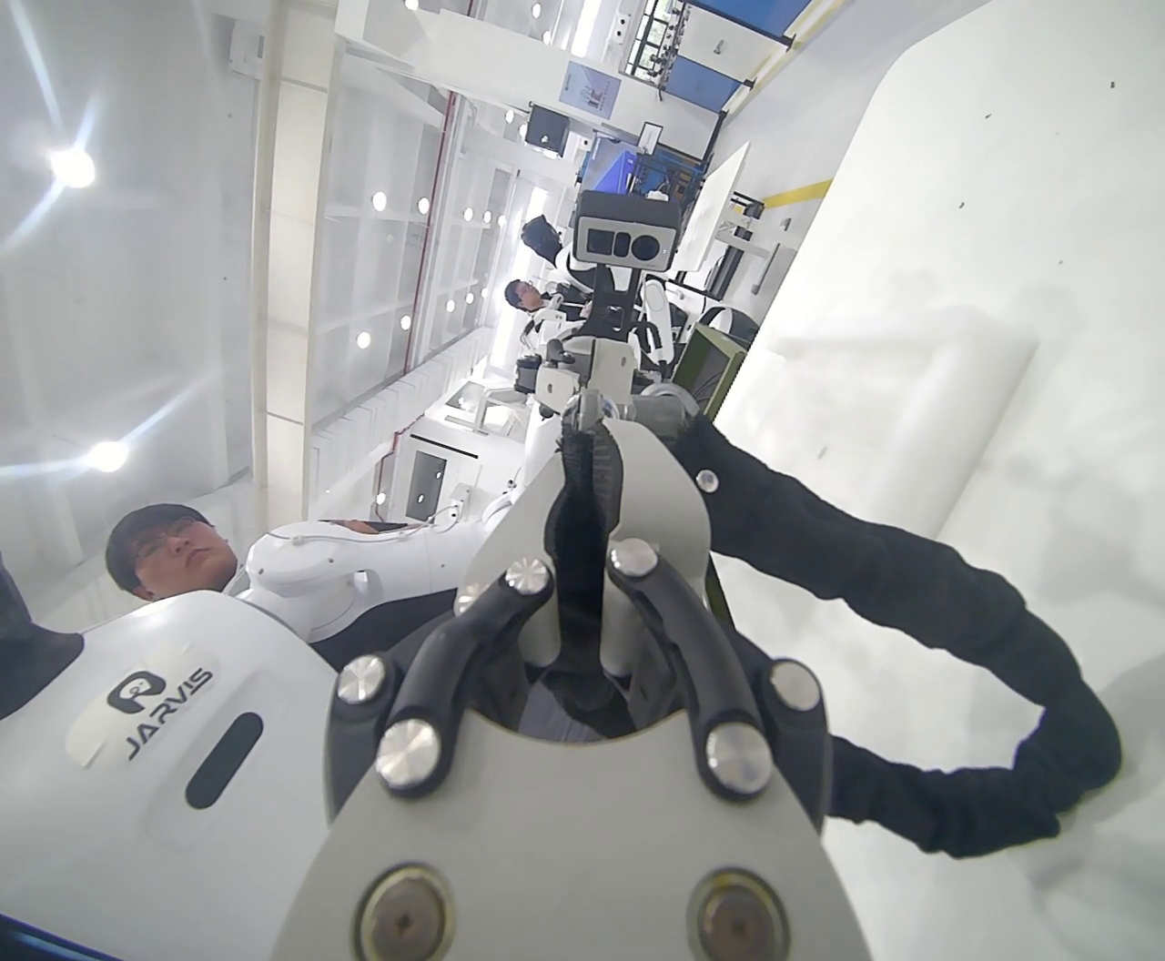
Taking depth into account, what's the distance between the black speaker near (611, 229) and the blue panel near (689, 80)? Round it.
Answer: A string stretched from the black speaker near (611, 229) to the blue panel near (689, 80) would measure 6.07 meters.
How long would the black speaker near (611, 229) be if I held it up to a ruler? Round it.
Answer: The actual length of the black speaker near (611, 229) is close to 0.06 meters.
